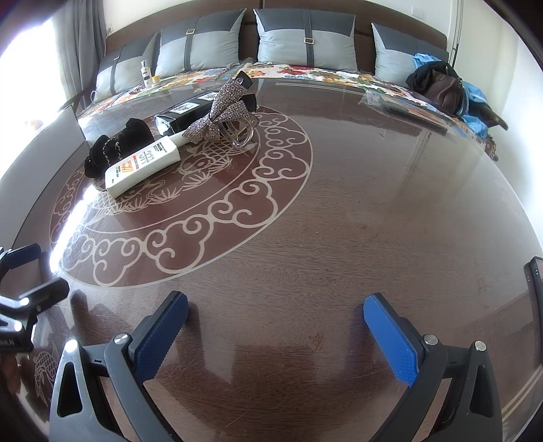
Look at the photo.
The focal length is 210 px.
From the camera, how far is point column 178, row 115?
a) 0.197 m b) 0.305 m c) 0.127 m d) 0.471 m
a

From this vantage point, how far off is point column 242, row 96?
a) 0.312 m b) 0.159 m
b

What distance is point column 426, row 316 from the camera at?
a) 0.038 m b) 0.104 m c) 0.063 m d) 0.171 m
b

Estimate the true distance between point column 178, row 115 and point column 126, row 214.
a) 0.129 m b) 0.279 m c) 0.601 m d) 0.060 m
a

